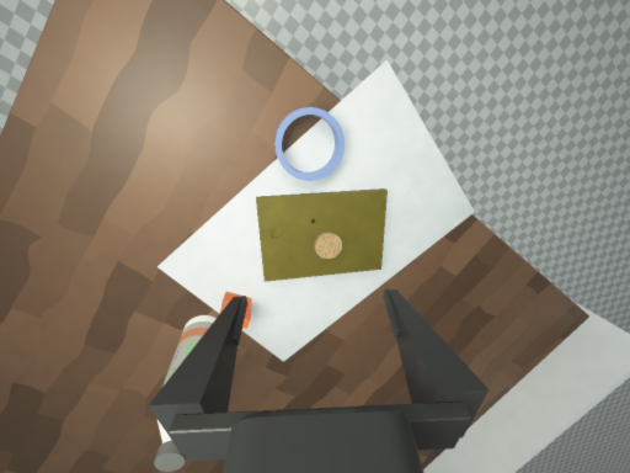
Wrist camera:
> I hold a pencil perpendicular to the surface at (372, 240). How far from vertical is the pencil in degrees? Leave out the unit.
0
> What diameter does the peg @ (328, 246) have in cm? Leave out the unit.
4.3
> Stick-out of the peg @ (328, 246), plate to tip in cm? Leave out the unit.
0.8
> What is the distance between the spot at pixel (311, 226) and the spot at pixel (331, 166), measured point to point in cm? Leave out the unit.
9.3
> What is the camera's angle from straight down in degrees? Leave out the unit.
24
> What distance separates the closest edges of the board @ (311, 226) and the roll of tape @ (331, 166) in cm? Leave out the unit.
2.3
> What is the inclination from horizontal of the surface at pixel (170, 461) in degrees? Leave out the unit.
0
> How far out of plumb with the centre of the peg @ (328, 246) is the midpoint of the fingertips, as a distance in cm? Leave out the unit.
11.0
